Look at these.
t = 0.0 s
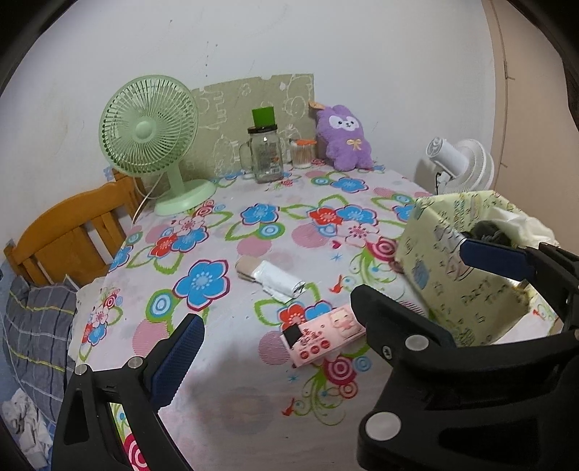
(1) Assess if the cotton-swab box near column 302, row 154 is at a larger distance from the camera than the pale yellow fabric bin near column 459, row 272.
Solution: yes
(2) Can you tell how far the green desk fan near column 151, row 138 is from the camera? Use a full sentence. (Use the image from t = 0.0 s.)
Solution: The range from the camera to the green desk fan near column 151, row 138 is 31.4 cm.
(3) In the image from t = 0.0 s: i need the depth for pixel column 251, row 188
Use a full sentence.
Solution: In camera coordinates, pixel column 251, row 188 has a depth of 51.3 cm.
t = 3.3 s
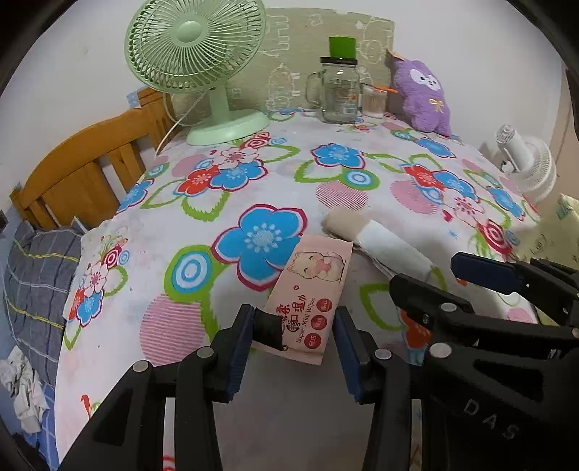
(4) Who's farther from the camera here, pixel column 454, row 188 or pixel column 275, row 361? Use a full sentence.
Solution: Checking pixel column 454, row 188 against pixel column 275, row 361, the farther from the camera turns out to be pixel column 454, row 188.
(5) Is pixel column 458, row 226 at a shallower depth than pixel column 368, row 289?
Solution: no
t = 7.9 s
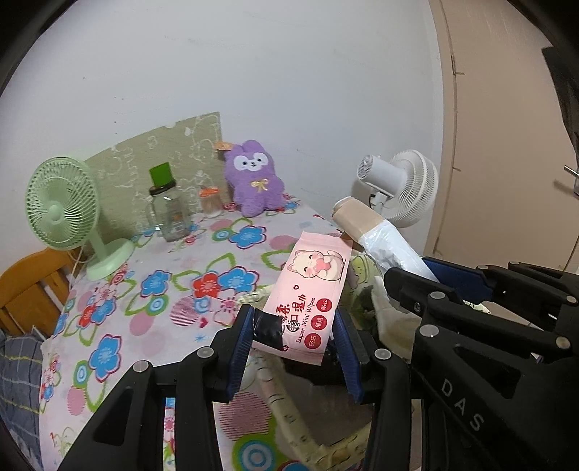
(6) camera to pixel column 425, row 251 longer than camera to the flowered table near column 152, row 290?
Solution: yes
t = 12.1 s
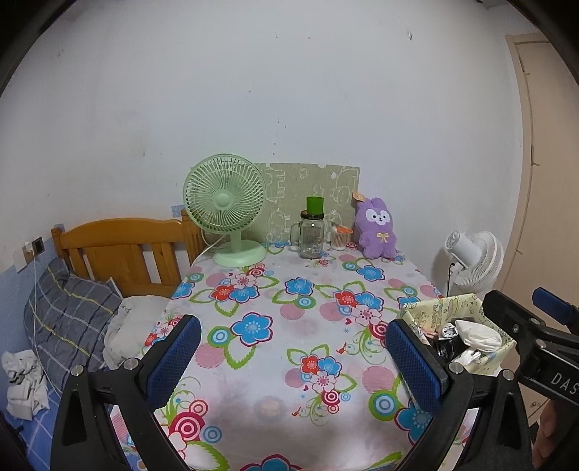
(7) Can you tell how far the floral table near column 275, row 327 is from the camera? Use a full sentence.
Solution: The floral table near column 275, row 327 appears at a camera distance of 42.5 cm.
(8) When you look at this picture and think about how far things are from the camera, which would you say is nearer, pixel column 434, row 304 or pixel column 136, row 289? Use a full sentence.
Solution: From the camera's viewpoint, the closer of pixel column 434, row 304 and pixel column 136, row 289 is pixel column 434, row 304.
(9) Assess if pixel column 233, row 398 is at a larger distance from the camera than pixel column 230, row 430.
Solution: yes
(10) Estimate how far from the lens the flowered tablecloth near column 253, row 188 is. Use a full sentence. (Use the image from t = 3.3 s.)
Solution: The distance from the camera to the flowered tablecloth near column 253, row 188 is 23.8 cm.
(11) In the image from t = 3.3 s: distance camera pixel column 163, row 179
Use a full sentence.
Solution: The camera is separated from pixel column 163, row 179 by 27.8 cm.
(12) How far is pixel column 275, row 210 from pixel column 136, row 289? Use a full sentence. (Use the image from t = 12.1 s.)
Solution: A straight line from pixel column 275, row 210 to pixel column 136, row 289 would be 72.5 cm long.
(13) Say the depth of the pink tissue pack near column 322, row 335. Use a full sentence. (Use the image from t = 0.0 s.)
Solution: The z-distance from the camera to the pink tissue pack near column 322, row 335 is 19.9 cm.
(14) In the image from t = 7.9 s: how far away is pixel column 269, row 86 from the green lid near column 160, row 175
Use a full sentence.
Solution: The green lid near column 160, row 175 and pixel column 269, row 86 sit about 39.9 cm from each other.
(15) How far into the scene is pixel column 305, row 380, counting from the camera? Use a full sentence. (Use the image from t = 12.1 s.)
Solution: Seen from the camera, pixel column 305, row 380 lies at a depth of 31.1 cm.
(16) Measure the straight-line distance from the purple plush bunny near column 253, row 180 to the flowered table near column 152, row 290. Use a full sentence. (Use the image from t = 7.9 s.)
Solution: Measured point to point, the purple plush bunny near column 253, row 180 and the flowered table near column 152, row 290 are 34.6 cm apart.
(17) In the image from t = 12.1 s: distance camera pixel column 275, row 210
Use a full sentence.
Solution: Looking through the camera, pixel column 275, row 210 is about 77.4 cm away.
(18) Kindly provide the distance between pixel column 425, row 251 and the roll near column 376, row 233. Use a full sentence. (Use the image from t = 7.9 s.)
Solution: The distance separating pixel column 425, row 251 and the roll near column 376, row 233 is roughly 135.2 cm.
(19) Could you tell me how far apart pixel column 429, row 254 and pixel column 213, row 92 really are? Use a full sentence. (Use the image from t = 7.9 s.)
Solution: The Euclidean distance from pixel column 429, row 254 to pixel column 213, row 92 measures 137.7 cm.
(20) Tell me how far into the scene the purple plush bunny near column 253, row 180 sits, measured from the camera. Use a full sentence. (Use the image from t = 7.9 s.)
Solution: The purple plush bunny near column 253, row 180 sits 52.9 cm from the camera.
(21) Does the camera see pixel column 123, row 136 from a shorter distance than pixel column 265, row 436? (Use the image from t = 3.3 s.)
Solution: no
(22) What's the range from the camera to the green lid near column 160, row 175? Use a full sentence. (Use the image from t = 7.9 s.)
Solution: From the lens, the green lid near column 160, row 175 is about 41.9 cm away.
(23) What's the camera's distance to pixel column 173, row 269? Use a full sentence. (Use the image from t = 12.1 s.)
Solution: Seen from the camera, pixel column 173, row 269 lies at a depth of 80.2 cm.
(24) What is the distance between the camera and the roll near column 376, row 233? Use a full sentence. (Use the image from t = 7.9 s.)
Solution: Measured from the camera, the roll near column 376, row 233 is 13.8 cm away.
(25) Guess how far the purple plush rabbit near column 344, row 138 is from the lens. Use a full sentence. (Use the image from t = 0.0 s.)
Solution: The distance from the camera to the purple plush rabbit near column 344, row 138 is 52.4 cm.
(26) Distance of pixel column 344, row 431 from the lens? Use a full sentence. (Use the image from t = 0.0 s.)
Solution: The camera sees pixel column 344, row 431 at a depth of 13.3 cm.
